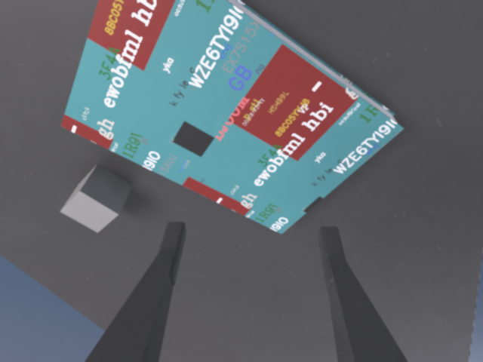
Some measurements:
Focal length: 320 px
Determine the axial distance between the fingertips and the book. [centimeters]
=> Something like 12.0 cm.
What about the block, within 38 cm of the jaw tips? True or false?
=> true
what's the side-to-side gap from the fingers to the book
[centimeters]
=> 2.2 cm left or so.
